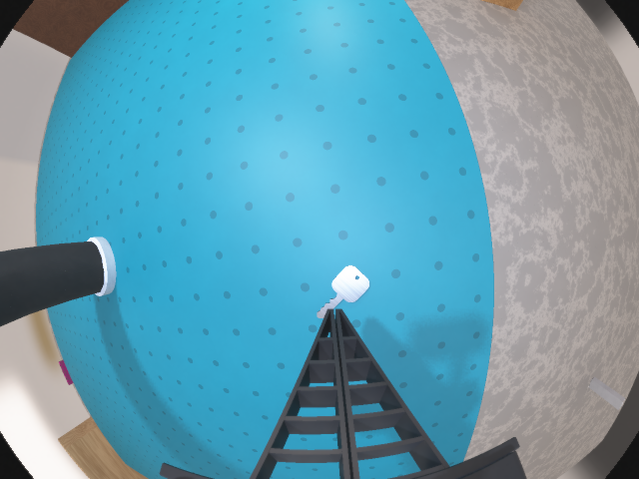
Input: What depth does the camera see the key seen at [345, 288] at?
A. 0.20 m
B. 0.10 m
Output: A.
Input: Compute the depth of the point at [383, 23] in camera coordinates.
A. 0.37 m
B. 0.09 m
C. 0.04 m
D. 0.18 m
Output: D.
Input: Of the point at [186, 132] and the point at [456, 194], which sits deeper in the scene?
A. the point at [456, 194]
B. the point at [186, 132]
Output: B.
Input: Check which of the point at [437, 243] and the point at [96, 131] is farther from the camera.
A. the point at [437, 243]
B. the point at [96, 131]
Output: B.
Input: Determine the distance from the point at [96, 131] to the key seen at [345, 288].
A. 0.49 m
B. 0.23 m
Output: A.
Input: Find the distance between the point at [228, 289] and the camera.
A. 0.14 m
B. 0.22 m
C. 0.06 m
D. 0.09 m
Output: B.
